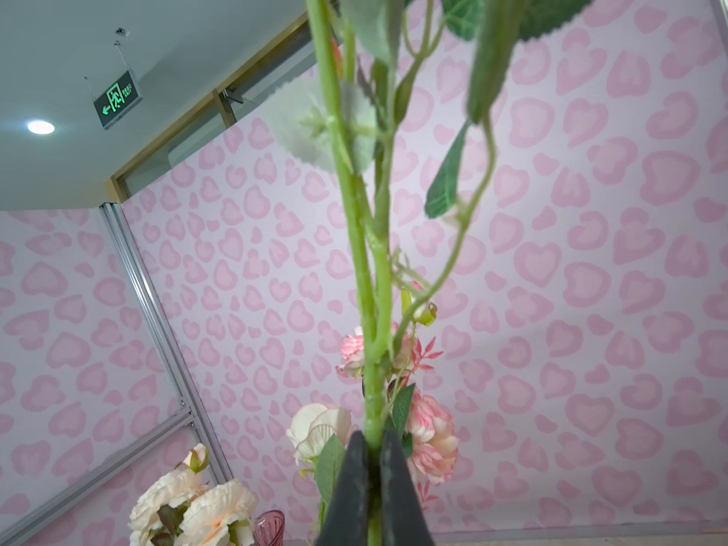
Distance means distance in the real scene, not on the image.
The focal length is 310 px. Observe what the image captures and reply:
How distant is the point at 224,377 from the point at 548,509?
30.56 inches

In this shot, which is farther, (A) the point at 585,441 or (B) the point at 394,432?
(A) the point at 585,441

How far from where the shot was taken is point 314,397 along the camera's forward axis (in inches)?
28.70

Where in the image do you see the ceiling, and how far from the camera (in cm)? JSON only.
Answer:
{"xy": [31, 47], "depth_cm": 152.8}

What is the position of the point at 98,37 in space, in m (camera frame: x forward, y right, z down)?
(1.616, -1.370, -1.139)

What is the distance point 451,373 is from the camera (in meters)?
0.60

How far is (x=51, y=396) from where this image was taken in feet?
2.07

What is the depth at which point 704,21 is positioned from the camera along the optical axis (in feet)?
1.30

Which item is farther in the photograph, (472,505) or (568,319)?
(472,505)

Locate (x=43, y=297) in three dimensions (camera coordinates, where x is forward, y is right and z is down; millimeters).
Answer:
(666, -682, 49)

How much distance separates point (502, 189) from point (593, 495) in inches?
21.34

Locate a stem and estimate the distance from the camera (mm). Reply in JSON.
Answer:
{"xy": [365, 285], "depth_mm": 75}

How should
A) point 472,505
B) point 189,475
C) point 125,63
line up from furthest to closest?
point 125,63 → point 472,505 → point 189,475

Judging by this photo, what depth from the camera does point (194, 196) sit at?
29.68 inches

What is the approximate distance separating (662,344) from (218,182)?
904 mm

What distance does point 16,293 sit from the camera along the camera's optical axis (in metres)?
0.63

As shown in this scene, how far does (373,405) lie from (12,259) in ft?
3.00

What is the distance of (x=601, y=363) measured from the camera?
50.7 centimetres

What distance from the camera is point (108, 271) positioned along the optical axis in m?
0.78
